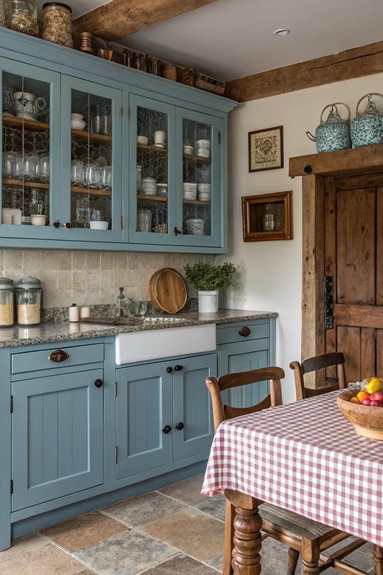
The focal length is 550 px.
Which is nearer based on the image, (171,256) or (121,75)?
(121,75)

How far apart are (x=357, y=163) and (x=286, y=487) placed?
8.04 ft

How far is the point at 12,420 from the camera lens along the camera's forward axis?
8.21 feet

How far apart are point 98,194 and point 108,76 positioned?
2.28ft

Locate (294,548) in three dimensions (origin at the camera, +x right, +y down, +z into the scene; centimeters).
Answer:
(33, 83, 176)

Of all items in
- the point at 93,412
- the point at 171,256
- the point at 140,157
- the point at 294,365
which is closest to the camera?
the point at 294,365

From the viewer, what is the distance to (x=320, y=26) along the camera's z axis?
324 centimetres

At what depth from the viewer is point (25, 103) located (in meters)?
2.84

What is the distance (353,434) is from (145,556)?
1293 mm

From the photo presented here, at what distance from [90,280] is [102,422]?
102 cm

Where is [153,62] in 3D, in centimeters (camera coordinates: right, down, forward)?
(-24, -146, 356)

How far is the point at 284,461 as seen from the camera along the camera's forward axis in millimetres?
1532

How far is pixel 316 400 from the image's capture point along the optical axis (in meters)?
2.05

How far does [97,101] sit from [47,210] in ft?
2.42

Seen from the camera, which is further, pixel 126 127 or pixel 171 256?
pixel 171 256

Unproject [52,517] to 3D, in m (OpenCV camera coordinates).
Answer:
(-0.69, 1.14, 2.73)

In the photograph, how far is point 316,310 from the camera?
3753 millimetres

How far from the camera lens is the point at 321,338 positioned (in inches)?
149

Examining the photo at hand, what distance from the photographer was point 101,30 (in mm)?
3135

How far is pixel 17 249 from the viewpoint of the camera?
3163 millimetres

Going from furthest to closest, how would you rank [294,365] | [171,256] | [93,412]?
[171,256] > [93,412] > [294,365]

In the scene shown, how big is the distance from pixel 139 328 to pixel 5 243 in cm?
82

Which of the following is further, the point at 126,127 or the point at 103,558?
the point at 126,127
